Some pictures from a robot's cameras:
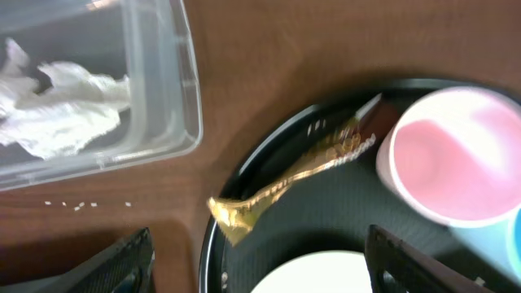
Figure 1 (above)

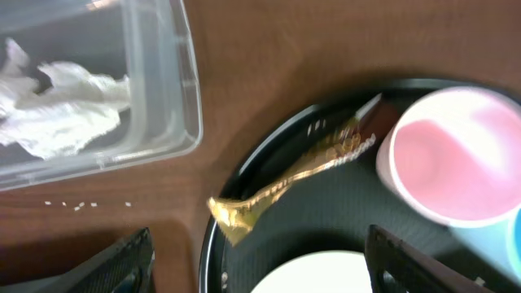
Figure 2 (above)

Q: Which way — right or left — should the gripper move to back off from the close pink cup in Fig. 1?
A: left
